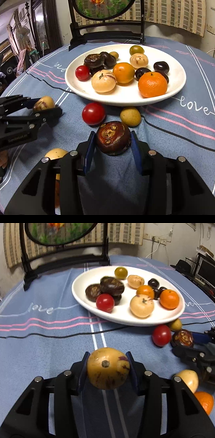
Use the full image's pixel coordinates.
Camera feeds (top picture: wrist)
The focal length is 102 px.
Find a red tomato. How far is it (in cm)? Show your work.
Position in the image: (93, 113)
Opposite edges: (81, 115), (105, 112)
Size in the image = √((105 - 81)² + (115 - 112)²) = 24 px
Actual size ≈ 3.2 cm
Distance from the camera = focal length × actual size / size in the image = 102 × 3.2 / 24 = 13.6 cm
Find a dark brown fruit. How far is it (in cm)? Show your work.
Position in the image: (113, 138)
Opposite edges: (96, 138), (130, 137)
Size in the image = √((130 - 96)² + (138 - 137)²) = 34 px
Actual size ≈ 3.8 cm
Distance from the camera = focal length × actual size / size in the image = 102 × 3.8 / 34 = 11.4 cm
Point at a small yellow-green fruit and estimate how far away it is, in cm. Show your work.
Position in the image: (130, 116)
Opposite edges: (122, 110), (140, 122)
Size in the image = √((140 - 122)² + (122 - 110)²) = 22 px
Actual size ≈ 2.8 cm
Distance from the camera = focal length × actual size / size in the image = 102 × 2.8 / 22 = 13.0 cm
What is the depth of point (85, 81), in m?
0.199
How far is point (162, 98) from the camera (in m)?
0.115
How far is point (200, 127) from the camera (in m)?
0.112
